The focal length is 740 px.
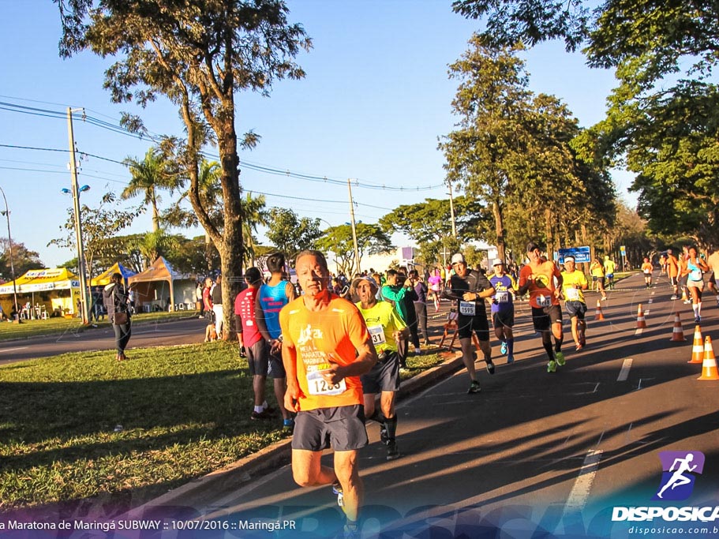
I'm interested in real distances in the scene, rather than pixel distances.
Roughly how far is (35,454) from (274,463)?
7.61ft

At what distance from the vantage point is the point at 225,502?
626 centimetres

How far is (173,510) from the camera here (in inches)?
234

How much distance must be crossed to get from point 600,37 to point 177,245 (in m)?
52.4

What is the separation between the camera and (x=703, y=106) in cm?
1831

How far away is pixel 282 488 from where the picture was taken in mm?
6532

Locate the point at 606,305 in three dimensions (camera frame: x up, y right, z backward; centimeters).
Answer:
(-143, 970, -2901)

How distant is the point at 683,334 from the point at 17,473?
13.9 metres

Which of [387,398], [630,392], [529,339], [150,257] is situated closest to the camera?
[387,398]

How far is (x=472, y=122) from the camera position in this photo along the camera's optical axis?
3947 cm

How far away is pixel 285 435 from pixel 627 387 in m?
4.91

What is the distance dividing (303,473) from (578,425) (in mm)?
4385

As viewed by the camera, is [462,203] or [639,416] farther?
[462,203]

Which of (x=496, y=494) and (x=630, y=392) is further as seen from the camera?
(x=630, y=392)

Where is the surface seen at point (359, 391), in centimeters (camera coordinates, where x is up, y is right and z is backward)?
(-80, 0, -481)

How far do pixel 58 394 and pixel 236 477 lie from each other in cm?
474

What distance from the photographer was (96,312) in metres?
37.8

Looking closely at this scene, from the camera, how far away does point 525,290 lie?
1269 centimetres

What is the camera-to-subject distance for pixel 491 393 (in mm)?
10616

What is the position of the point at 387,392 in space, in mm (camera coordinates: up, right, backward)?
(-1256, 290, -7539)

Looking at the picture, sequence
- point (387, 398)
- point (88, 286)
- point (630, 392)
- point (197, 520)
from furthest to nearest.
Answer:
point (88, 286), point (630, 392), point (387, 398), point (197, 520)

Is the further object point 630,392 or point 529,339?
point 529,339

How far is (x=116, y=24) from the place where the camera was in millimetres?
16894
